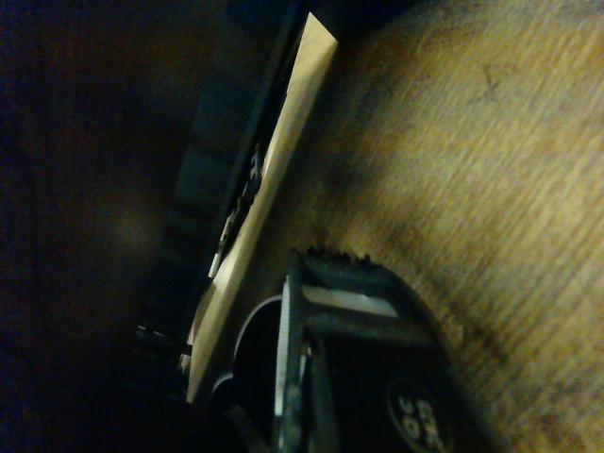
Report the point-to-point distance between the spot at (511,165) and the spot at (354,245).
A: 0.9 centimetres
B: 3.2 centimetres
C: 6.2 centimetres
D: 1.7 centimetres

C

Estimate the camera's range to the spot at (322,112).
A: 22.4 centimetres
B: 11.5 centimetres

A

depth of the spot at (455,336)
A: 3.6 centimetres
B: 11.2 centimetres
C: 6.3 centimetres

C

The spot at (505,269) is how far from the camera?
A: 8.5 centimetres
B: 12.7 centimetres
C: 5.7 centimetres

C

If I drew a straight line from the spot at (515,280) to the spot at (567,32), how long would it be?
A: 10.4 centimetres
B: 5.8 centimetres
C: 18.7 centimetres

B

